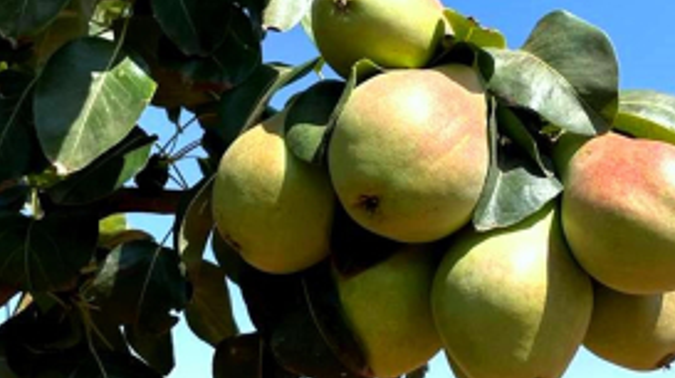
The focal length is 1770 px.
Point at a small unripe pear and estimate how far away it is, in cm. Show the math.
Pixel: (273, 201)
Edges: (246, 132), (297, 270)
Span in the image = sqrt((297 - 246)^2 + (270 - 132)^2) = 147 px
True span ≈ 6.4 cm
Depth = focal length * true span / span in the image = 1770 * 6.4 / 147 = 77.1 cm
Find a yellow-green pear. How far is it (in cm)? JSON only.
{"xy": [513, 307], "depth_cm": 71.3}
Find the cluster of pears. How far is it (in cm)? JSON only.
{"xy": [431, 206], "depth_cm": 72.9}
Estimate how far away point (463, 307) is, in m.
0.72
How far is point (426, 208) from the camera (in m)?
0.73
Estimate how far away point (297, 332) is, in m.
0.83
